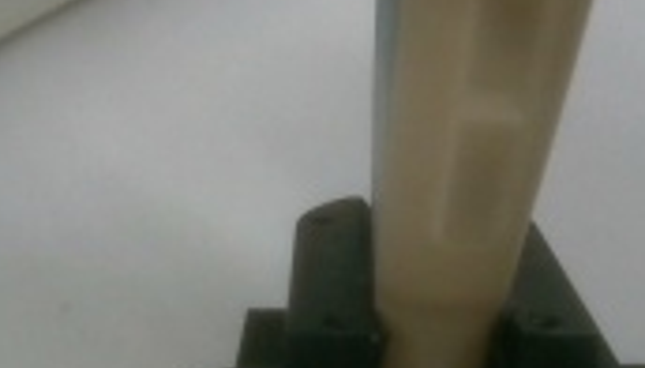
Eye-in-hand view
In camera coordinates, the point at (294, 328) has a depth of 7.7 centimetres.
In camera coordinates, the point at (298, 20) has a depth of 29.3 centimetres.
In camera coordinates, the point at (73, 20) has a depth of 31.3 centimetres.
